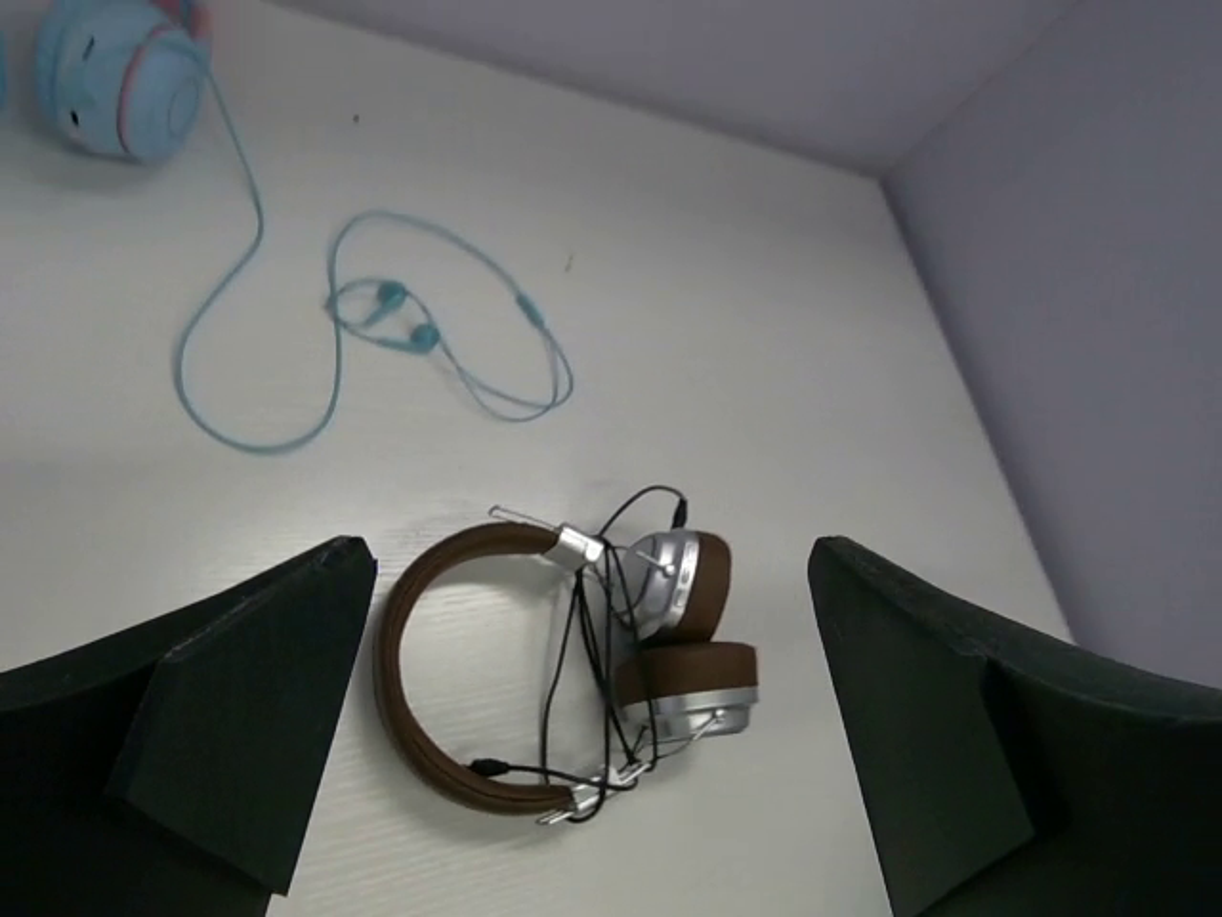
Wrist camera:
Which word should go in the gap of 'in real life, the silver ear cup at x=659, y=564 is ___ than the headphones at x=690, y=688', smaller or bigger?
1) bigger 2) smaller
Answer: 2)
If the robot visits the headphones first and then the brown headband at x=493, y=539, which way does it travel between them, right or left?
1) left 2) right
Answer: 1)
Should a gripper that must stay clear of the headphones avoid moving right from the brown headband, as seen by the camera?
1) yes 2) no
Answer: 1)
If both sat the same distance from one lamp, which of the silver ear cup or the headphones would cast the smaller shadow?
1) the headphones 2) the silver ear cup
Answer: 2)
